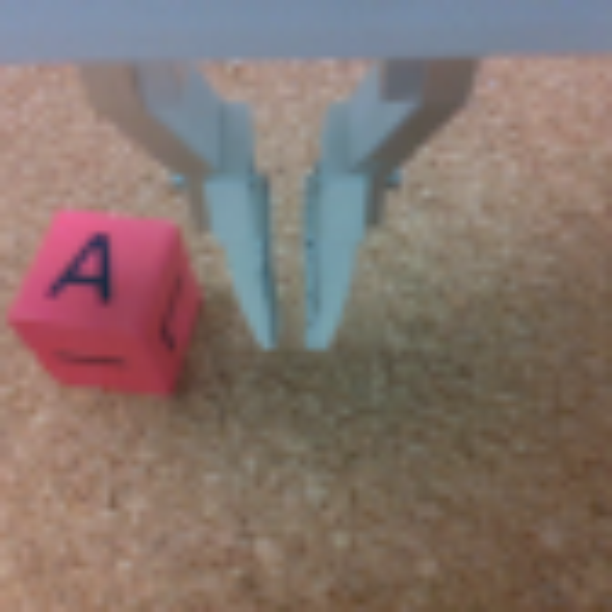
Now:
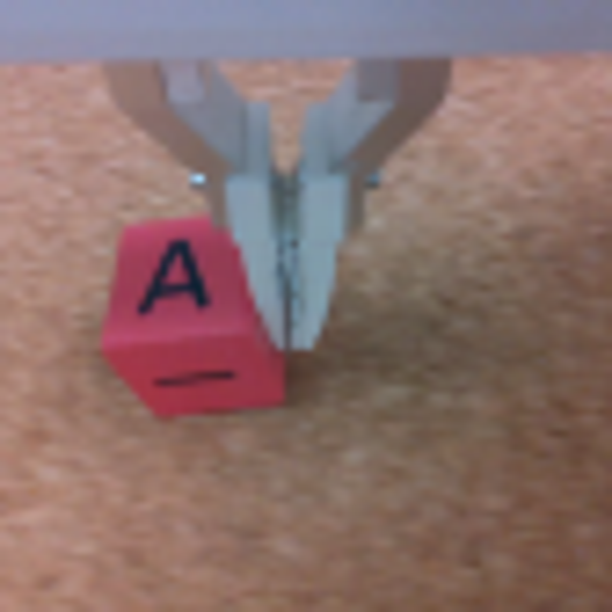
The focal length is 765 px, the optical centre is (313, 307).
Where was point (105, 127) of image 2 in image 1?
out of view
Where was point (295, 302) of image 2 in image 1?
moved
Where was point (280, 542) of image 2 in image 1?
out of view
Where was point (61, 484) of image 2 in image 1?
out of view
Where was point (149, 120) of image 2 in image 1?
moved
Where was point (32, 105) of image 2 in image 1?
out of view
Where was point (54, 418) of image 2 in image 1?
out of view
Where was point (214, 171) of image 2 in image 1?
moved
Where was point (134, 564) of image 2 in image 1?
out of view
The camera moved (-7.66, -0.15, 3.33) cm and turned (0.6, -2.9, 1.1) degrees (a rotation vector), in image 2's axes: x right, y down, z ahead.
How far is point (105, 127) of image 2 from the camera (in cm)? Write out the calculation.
Same point in image 1: out of view, so can't triangulate
Estimated depth ≈ 26.1 cm
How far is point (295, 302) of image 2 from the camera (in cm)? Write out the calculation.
Same point in image 1: it moved, so can't triangulate
Estimated depth ≈ 18.0 cm
